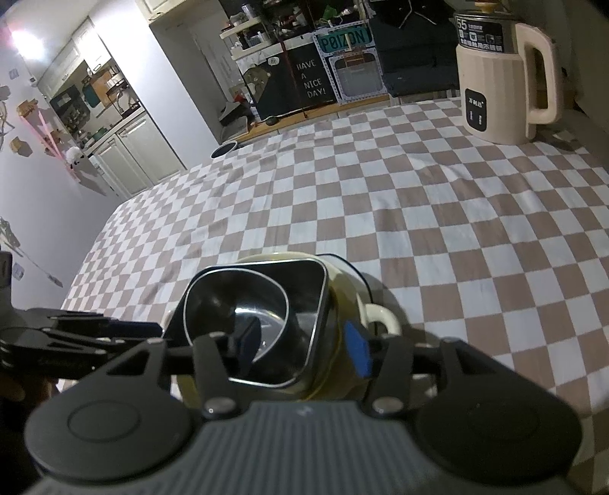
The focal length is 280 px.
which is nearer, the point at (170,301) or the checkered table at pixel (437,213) The checkered table at pixel (437,213), by the look of it.
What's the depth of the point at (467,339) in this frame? About 21.7 cm from the camera.
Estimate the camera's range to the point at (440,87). That's 132.0 cm.
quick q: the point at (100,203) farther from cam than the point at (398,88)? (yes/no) No.
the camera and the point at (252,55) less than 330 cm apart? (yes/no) Yes.
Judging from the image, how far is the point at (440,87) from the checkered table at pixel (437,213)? Straight line: 152.7 cm.
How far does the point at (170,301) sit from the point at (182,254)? Close to 9.6 cm.
